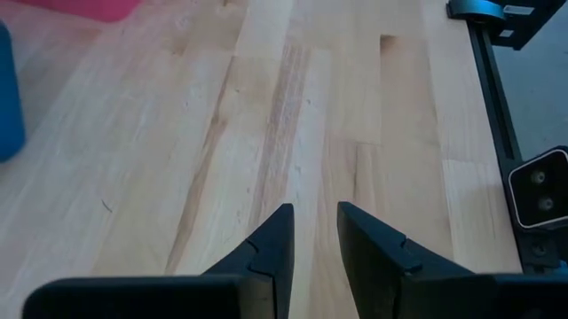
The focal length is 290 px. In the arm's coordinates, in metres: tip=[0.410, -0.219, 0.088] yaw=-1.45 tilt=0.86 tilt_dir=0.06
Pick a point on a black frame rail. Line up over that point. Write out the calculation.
Black frame rail: at (497, 97)
Spot straight below the gripper: (292, 258)
Offset right in the image ≈ 0.184 m
Offset up in the image ≈ 0.139 m
Image right, in the arm's axes = (cos(yaw), sin(yaw)) = (cos(-1.45), sin(-1.45)) = (0.121, -0.993)
Image up, in the arm's axes = (-sin(yaw), cos(yaw)) = (0.993, 0.121)
Move = offset right * image right + offset up * image up = 0.184 * (0.121, -0.993) + 0.139 * (0.993, 0.121) = (0.160, -0.166) m
Target = tip + move = (0.410, -0.219) + (0.160, -0.166) = (0.570, -0.385) m
Length of the move = sqrt(0.160^2 + (-0.166)^2) = 0.231 m
Lined up already (within 0.02 m)? 0.231 >= 0.02, so no
